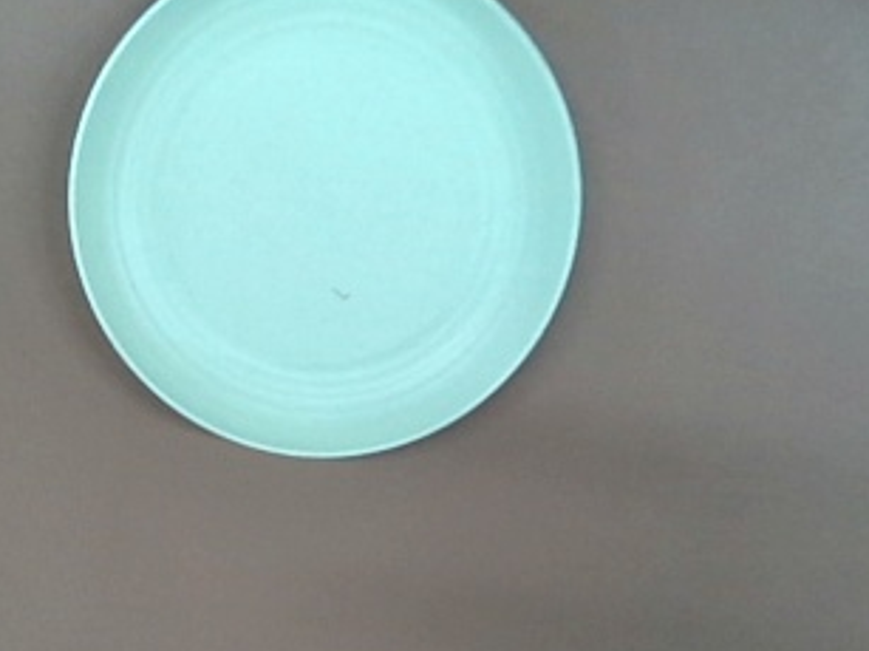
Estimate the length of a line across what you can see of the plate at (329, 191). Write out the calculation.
Physical size ≈ 22.4 cm
Edges: (72, 198), (578, 198)
Size in the image = 578 − 72 = 506 px
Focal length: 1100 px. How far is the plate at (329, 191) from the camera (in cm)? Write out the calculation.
Depth = focal length × physical size ÷ size in the image = 1100 × 22.4 ÷ 506 = 48.7 cm
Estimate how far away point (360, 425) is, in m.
0.513
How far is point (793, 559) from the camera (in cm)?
54.5
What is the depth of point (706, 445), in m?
0.530
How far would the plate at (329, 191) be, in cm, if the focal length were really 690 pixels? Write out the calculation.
Depth = focal length × physical size ÷ size in the image = 690 × 22.4 ÷ 506 = 30.5 cm
